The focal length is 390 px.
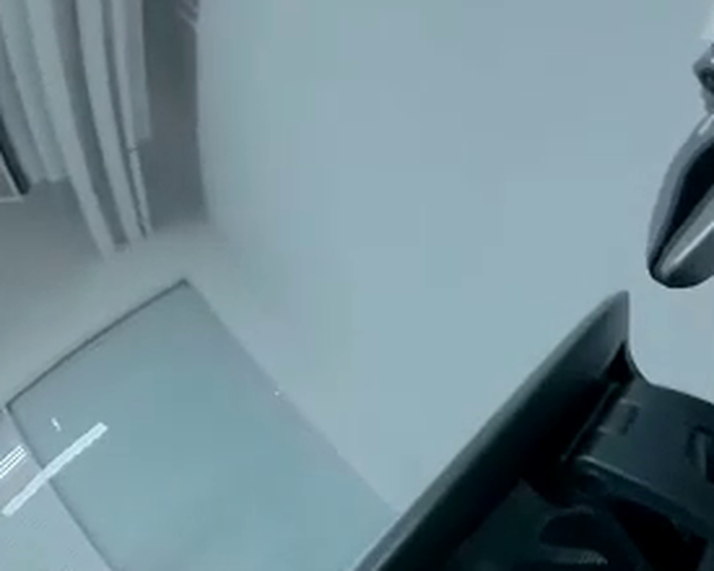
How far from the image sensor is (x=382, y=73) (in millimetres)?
1095

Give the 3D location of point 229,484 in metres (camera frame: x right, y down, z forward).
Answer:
(-0.673, 0.928, 1.797)

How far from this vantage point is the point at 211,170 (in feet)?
7.66

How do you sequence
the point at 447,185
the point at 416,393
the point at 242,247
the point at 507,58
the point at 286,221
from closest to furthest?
1. the point at 507,58
2. the point at 447,185
3. the point at 416,393
4. the point at 286,221
5. the point at 242,247

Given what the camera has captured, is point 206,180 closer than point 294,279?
No

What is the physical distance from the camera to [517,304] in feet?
3.32

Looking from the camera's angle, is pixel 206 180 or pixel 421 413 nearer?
pixel 421 413

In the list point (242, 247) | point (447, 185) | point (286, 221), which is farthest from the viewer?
point (242, 247)

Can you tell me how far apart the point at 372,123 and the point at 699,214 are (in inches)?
44.94

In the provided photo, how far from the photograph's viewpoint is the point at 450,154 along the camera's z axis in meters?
1.02

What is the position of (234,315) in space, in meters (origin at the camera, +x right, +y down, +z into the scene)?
(-0.697, 0.151, 2.318)

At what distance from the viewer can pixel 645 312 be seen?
28.47 inches

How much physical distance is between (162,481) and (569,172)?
6.758ft

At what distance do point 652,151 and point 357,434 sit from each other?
189.0 centimetres

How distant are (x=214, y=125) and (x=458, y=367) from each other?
67.75 inches

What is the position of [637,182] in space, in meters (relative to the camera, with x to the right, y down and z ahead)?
(0.520, -0.235, 0.661)

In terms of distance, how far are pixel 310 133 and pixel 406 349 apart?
85.8 cm

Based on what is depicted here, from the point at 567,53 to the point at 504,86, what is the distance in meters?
0.16

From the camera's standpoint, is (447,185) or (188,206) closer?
(447,185)

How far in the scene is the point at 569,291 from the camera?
868mm

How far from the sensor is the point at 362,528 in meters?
1.79

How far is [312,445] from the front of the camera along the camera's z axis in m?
1.99

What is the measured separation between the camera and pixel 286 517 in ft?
5.75
